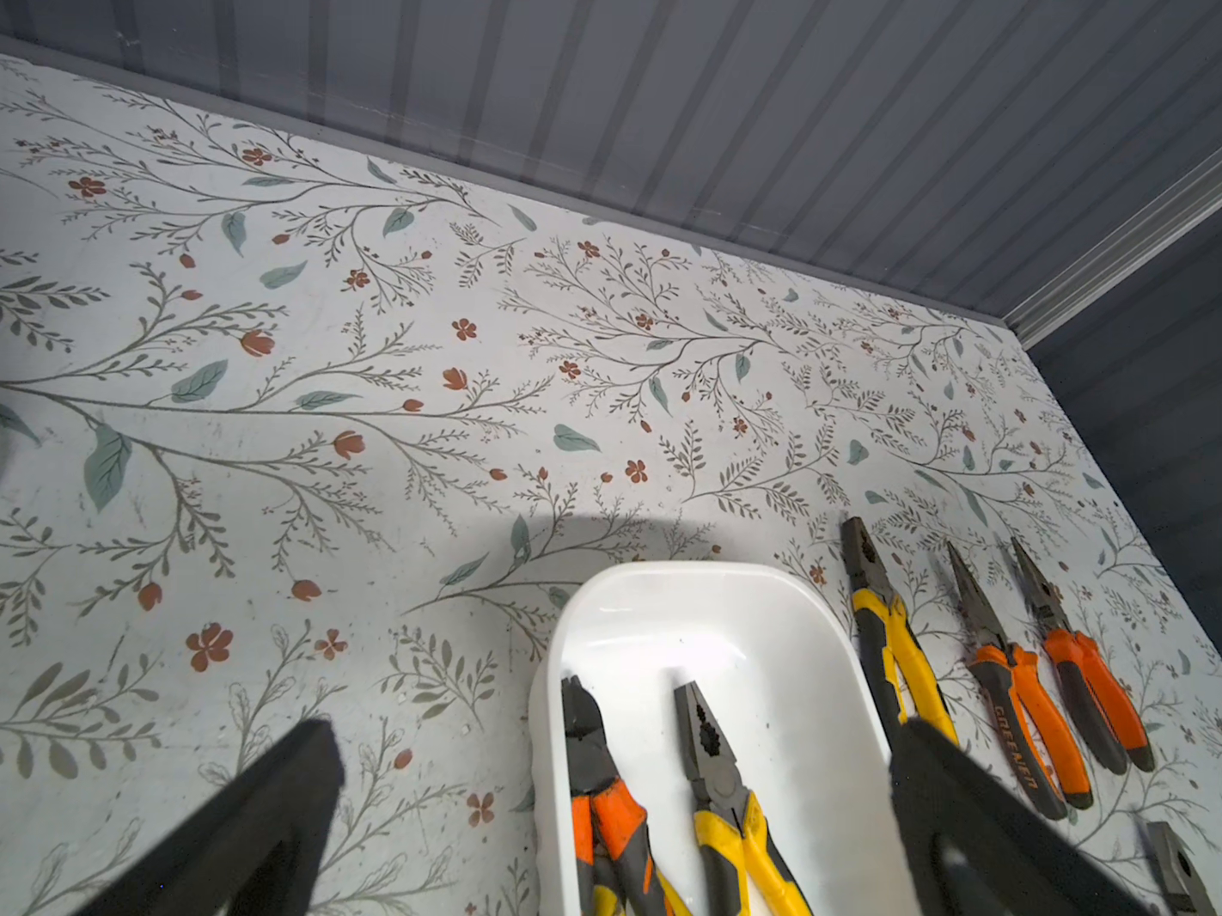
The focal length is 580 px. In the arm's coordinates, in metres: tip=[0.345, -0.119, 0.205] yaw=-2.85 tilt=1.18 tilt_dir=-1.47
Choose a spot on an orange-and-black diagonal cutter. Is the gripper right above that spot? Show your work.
Orange-and-black diagonal cutter: pixel (608, 816)
Spot straight below the gripper: (412, 845)
Error right in the picture ≈ 0.070 m
Error up in the picture ≈ 0.008 m
Picture right, in the arm's axes = (cos(yaw), sin(yaw)) = (cos(-2.85), sin(-2.85)) = (-0.958, -0.287)
Picture up, in the arm's axes = (-sin(yaw), cos(yaw)) = (0.287, -0.958)
Move = error right × picture right + error up × picture up = 0.070 × (-0.958, -0.287) + 0.008 × (0.287, -0.958) = (-0.065, -0.028) m
Goal = tip + move = (0.345, -0.119) + (-0.065, -0.028) = (0.280, -0.147) m
Distance to move = √((-0.065)² + (-0.028)²) = 0.071 m
Lined up (within 0.02 m)? 0.071 ≥ 0.02, so no
